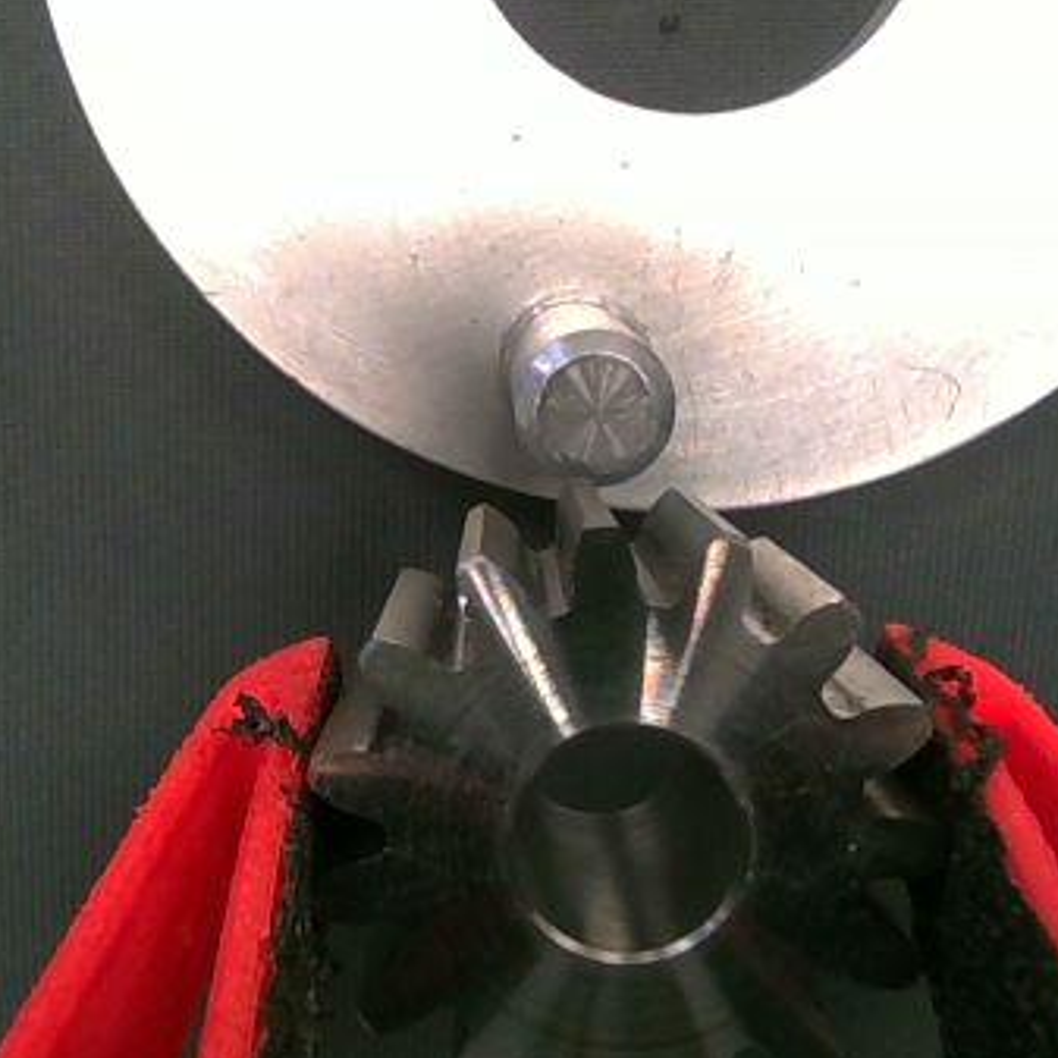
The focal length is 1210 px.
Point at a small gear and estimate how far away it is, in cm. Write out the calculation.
Location: (550, 899)
Endpoints: (337, 806), (915, 806)
Span in pixels = 915 - 337 = 578 px
True span ≈ 3.8 cm
Distance = focal length × true span / span in pixels = 1210 × 3.8 / 578 = 8.0 cm
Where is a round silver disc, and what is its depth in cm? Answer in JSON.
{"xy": [864, 265], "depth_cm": 12.8}
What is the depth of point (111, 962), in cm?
6.4
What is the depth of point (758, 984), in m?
0.077
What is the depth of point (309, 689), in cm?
8.5
